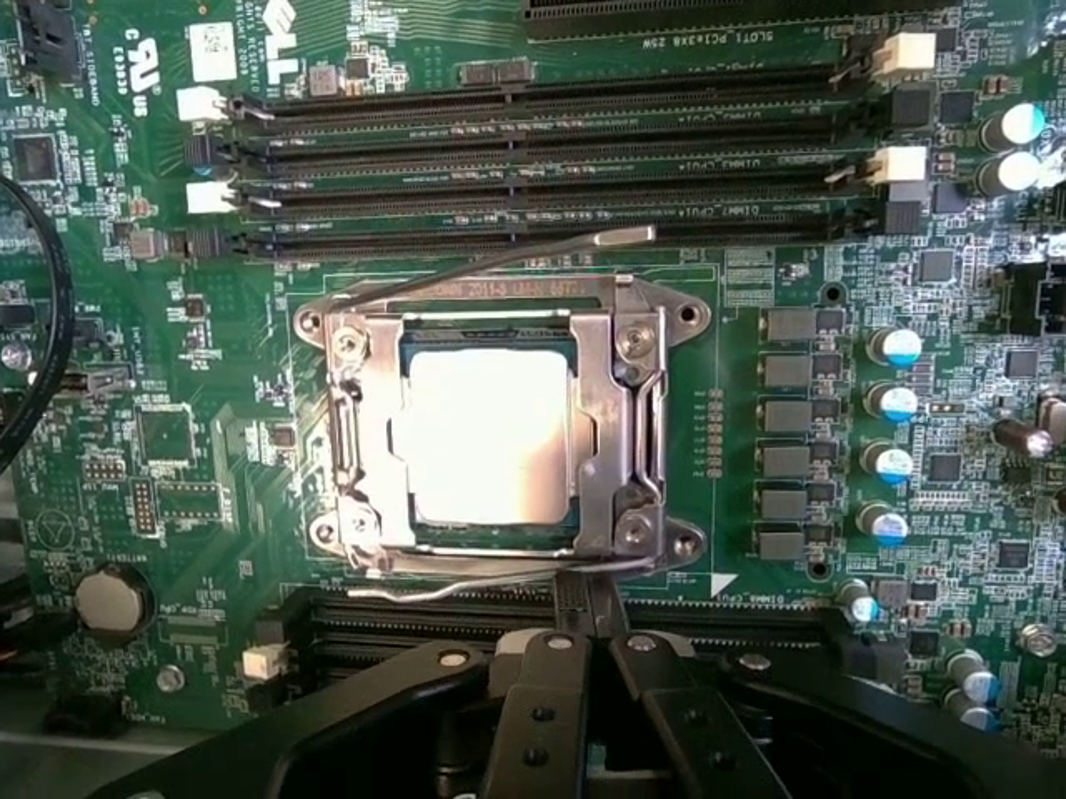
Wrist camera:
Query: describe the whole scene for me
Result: a green circuit board fills most of the view, with a shiny silver processor sitting in a metal socket frame near the middle. long black memory slots run above and below the socket, and small chips and silver and blue capacitors are spread around the right side. a black gripper reaches in from the bottom edge.
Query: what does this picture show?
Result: it shows a black robotic gripper over a green computer motherboard with a processor in its socket.
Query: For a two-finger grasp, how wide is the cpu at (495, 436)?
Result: That'd be about 0.04 m.
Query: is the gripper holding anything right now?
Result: it doesn't look like it's holding anything, its fingertips are close together just below the processor socket.
